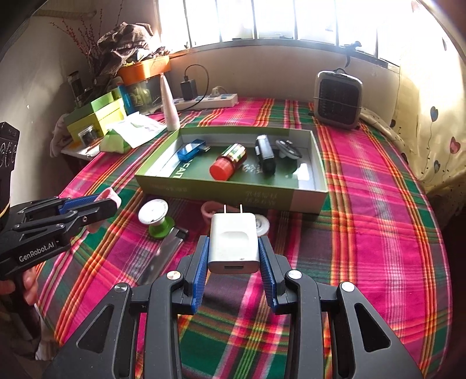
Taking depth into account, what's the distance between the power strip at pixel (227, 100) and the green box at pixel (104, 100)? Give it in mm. 491
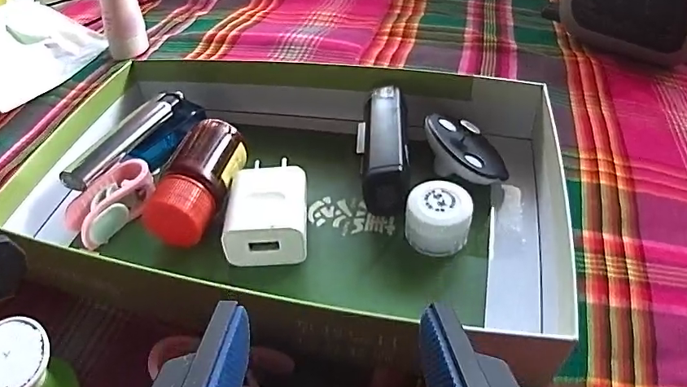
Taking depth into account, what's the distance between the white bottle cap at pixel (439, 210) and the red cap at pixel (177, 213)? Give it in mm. 105
